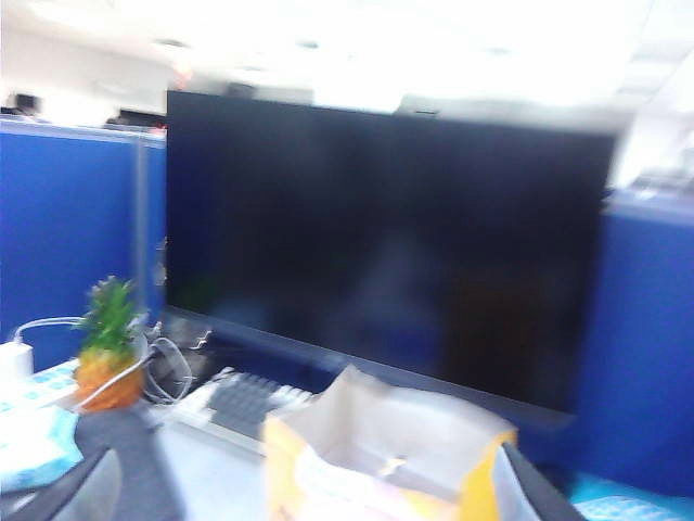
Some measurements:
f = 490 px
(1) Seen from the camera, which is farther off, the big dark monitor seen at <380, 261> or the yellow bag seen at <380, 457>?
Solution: the big dark monitor
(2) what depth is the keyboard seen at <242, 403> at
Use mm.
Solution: I'd estimate 808 mm.
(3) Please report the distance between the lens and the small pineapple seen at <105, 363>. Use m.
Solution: Roughly 0.771 m from the viewpoint.
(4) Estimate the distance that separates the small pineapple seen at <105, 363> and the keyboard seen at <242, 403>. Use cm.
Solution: I get 22.0 cm.
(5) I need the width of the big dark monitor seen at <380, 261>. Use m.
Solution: Around 0.337 m, I'd say.
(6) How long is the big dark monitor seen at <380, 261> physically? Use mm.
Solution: Around 604 mm, longest side.
